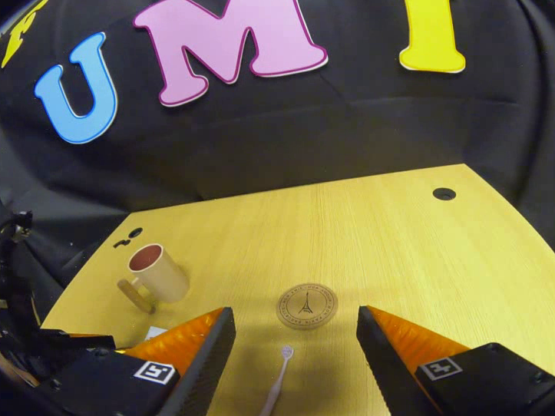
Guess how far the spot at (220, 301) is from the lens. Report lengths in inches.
About 14.7 in.

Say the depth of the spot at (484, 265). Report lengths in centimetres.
The spot at (484, 265) sits about 28.0 cm away.

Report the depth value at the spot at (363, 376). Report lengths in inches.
8.1 in or so.

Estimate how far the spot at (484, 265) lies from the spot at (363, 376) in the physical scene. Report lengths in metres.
About 0.267 m, straight-line.

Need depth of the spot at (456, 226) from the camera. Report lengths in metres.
I'd say 0.374 m.

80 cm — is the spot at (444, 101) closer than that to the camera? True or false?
true

